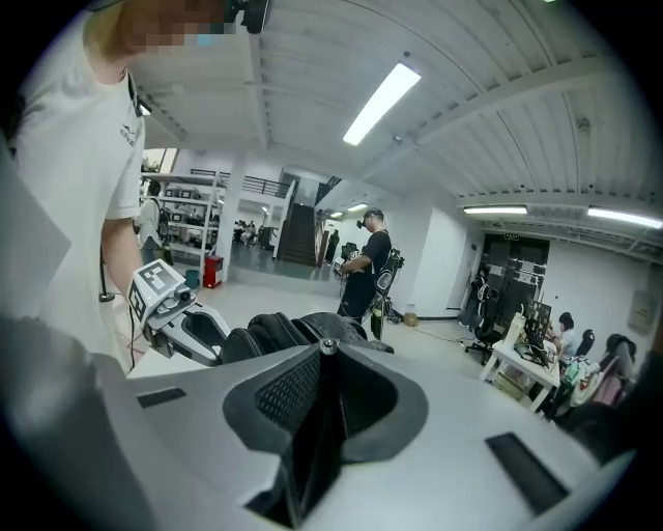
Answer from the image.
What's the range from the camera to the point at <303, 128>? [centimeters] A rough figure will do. 199 cm or so.
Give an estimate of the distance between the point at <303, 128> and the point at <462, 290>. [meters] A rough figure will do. I'd say 5.22 m.
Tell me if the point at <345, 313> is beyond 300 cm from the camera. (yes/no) no
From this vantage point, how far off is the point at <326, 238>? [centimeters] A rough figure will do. 514 cm.
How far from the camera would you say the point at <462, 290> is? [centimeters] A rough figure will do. That's 354 cm.
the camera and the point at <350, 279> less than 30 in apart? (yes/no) no
